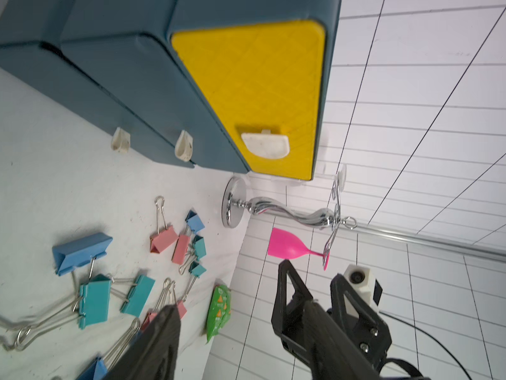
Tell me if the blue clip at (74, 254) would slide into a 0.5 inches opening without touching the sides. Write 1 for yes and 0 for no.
0

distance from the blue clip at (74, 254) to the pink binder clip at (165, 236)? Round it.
about 6 inches

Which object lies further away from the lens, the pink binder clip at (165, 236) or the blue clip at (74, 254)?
the pink binder clip

